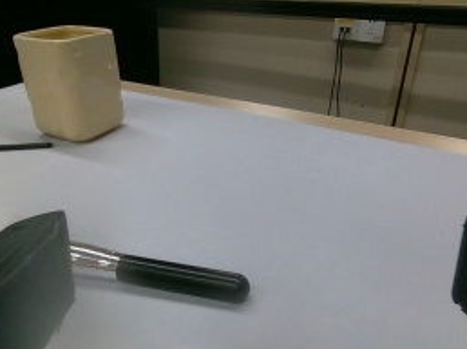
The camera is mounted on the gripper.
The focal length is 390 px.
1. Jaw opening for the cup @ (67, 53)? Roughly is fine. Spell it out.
ten centimetres
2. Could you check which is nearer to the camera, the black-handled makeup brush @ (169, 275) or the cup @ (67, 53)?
the black-handled makeup brush
